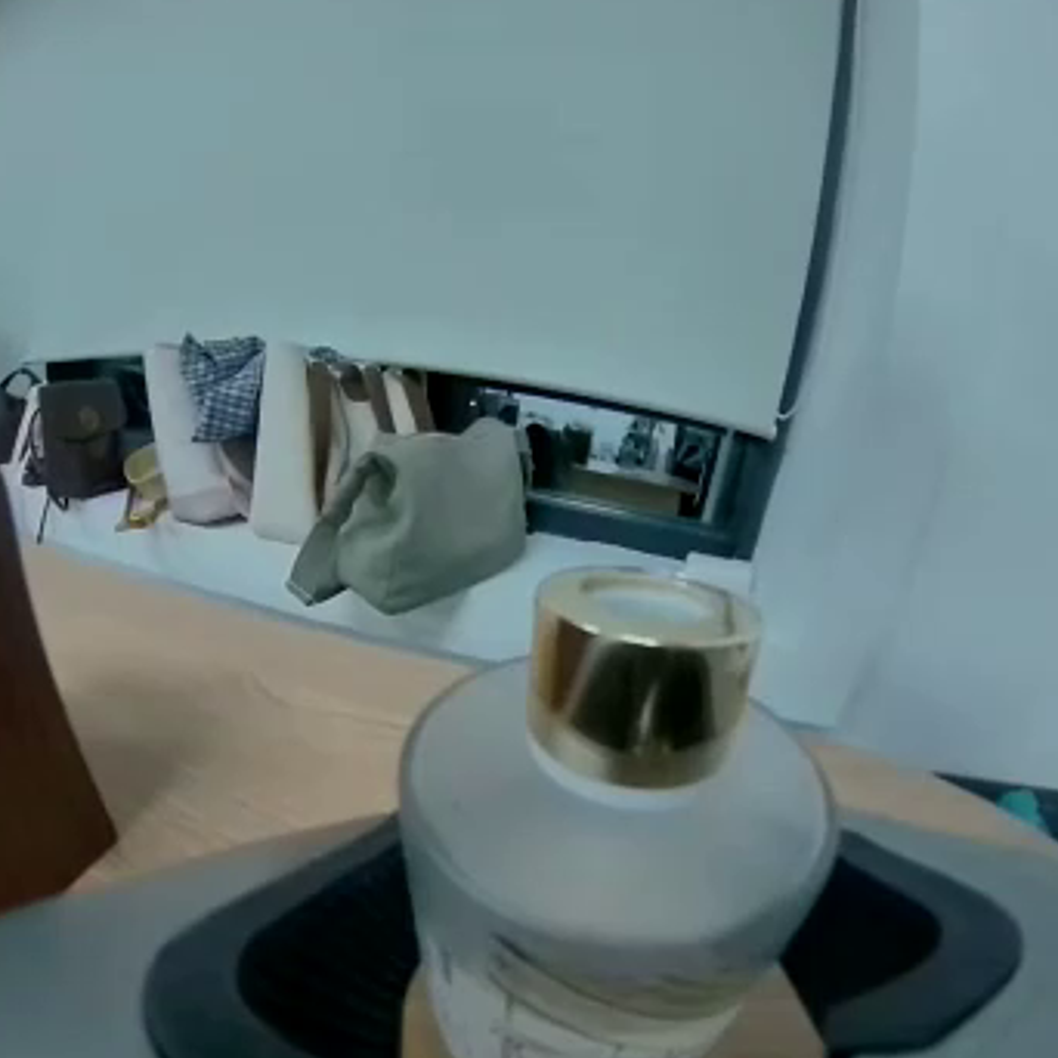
width of the green bag - 175 mm
point-to-point distance the green bag seen at (409, 508)–the container seen at (617, 873) - 405 mm
